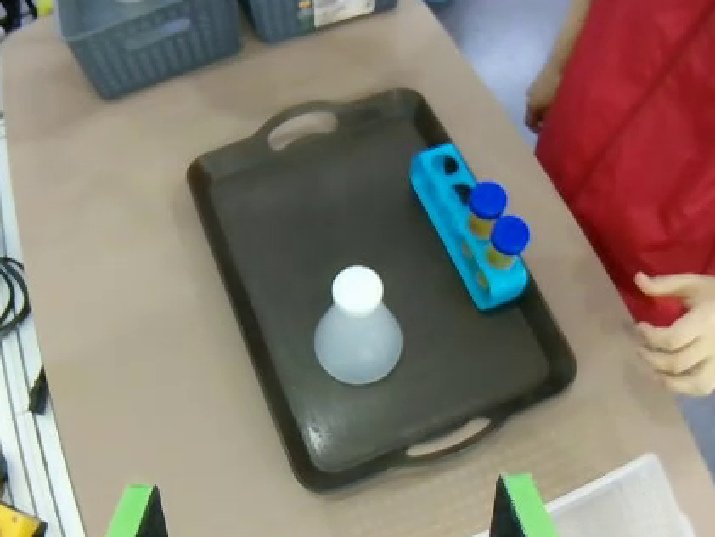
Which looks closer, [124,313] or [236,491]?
[236,491]

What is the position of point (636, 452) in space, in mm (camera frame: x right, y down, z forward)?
(280, 177, 554)

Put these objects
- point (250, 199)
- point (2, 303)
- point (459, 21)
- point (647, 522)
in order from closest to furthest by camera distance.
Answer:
point (647, 522) → point (250, 199) → point (2, 303) → point (459, 21)

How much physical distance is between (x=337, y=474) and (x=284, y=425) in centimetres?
6.6

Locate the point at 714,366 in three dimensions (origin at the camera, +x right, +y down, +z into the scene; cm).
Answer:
(32.8, 8.2, 49.6)

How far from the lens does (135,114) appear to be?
738 millimetres

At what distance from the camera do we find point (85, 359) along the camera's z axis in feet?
1.964

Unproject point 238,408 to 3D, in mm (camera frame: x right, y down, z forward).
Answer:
(-114, 134, 576)

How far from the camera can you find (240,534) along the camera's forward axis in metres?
0.524

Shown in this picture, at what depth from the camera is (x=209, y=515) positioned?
1.743 ft

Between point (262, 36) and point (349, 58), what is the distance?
11.7 cm

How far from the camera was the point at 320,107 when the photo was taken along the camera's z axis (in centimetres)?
69.4

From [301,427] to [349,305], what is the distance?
0.162 meters

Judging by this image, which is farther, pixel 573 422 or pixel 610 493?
pixel 573 422

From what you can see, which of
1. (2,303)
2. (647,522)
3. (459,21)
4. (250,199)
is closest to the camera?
(647,522)

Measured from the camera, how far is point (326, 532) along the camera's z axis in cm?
52.5

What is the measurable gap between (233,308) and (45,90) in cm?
46.6

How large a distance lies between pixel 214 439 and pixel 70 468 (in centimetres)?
15.5

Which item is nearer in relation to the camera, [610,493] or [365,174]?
[610,493]

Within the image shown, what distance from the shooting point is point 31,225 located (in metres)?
0.671

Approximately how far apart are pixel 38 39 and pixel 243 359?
621mm

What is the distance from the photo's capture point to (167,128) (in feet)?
2.382

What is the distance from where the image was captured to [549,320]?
0.582m
